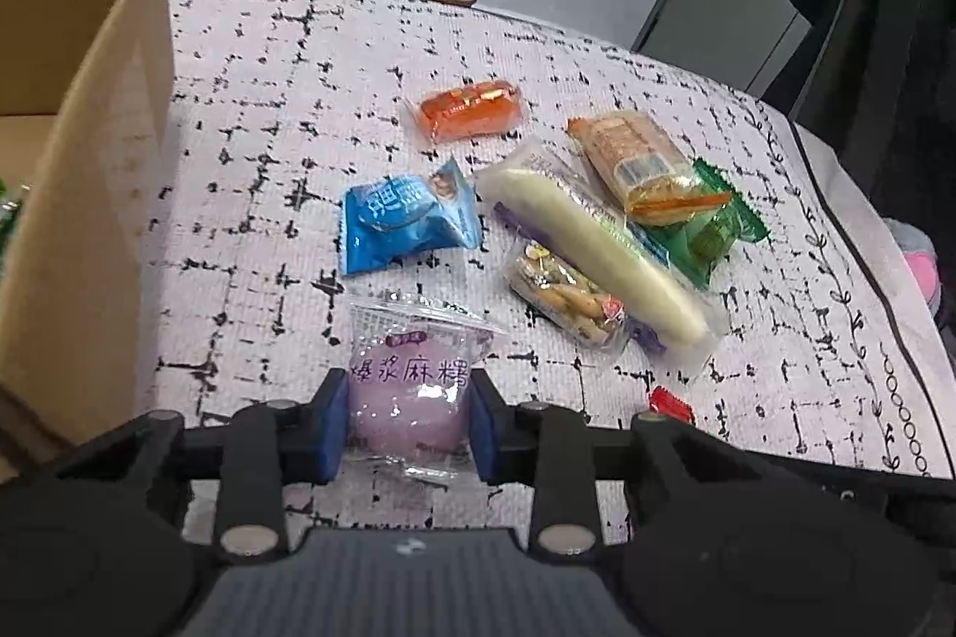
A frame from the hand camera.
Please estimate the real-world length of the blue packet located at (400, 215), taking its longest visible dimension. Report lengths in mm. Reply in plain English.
The length of the blue packet located at (400, 215) is about 54 mm.
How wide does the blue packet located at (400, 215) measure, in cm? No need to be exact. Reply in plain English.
The real-world width of the blue packet located at (400, 215) is close to 3 cm.
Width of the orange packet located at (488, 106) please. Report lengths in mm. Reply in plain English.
The orange packet located at (488, 106) is approximately 26 mm in width.
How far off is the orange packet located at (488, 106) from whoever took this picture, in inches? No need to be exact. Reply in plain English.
The orange packet located at (488, 106) has a depth from the camera of 10 in.
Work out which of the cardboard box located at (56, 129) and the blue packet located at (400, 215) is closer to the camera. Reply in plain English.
Of the cardboard box located at (56, 129) and the blue packet located at (400, 215), the shallower in depth is the cardboard box.
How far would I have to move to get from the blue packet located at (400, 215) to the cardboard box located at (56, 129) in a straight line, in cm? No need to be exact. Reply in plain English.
The blue packet located at (400, 215) and the cardboard box located at (56, 129) sit about 13 cm from each other.
